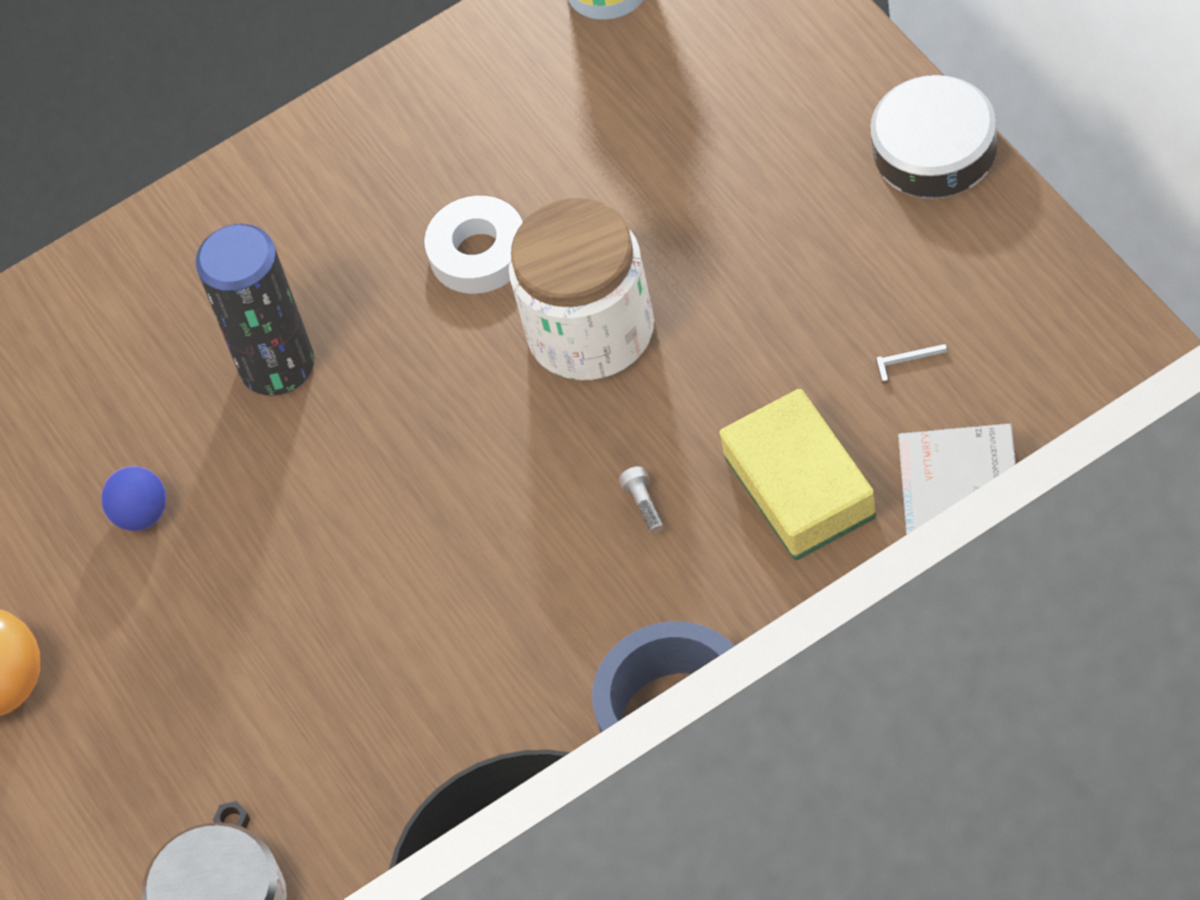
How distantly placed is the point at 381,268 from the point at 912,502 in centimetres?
43.0

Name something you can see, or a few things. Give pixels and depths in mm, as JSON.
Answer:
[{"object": "can", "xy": [255, 309], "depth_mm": 2227}]

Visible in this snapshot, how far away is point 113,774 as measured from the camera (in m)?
2.177

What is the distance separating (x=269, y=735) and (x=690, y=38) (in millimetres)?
607

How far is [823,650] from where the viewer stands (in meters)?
1.557

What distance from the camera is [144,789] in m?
2.168

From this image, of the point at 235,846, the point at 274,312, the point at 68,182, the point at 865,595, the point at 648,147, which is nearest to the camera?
the point at 865,595

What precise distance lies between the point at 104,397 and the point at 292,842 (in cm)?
37.6

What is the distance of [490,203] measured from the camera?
235.5 cm

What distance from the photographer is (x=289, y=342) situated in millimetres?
2274

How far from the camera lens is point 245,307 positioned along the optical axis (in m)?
2.223

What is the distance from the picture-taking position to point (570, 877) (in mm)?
1573

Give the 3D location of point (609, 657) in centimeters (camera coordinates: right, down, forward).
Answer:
(0.6, 12.9, 211.8)

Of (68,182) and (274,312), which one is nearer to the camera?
(274,312)

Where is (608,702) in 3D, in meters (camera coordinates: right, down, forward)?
(0.005, 0.156, 2.101)

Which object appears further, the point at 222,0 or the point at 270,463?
the point at 222,0

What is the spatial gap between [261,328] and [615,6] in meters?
0.387

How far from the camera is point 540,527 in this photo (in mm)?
2232
